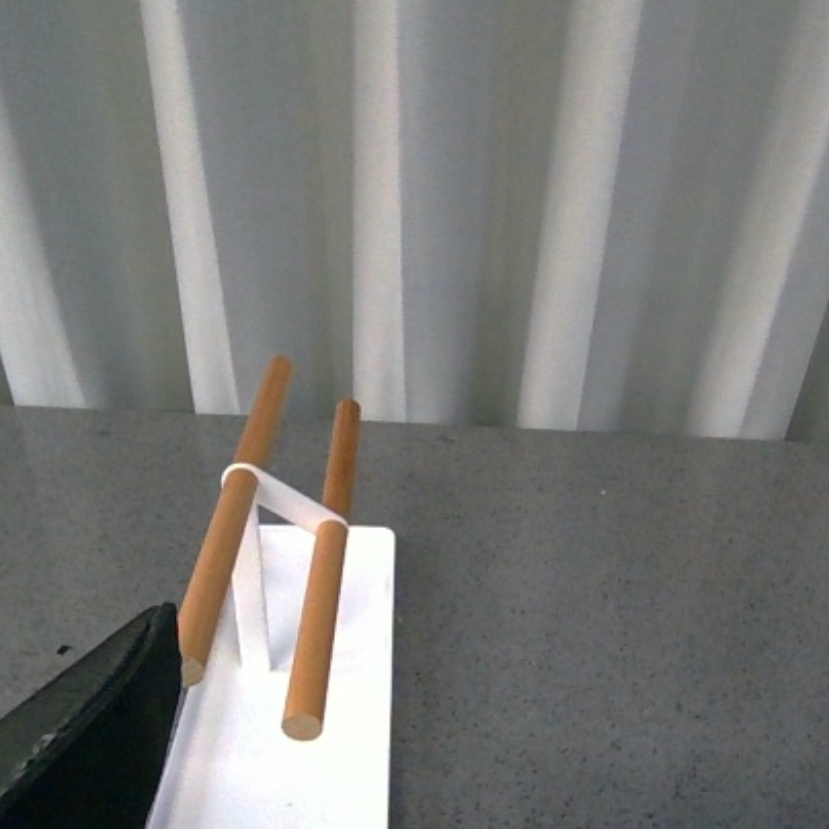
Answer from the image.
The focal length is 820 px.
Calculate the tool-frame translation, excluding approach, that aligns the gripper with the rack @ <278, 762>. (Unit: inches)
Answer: Left: 3.3 in, then down: 10.1 in.
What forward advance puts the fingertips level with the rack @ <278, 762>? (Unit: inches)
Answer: 7.8 in.
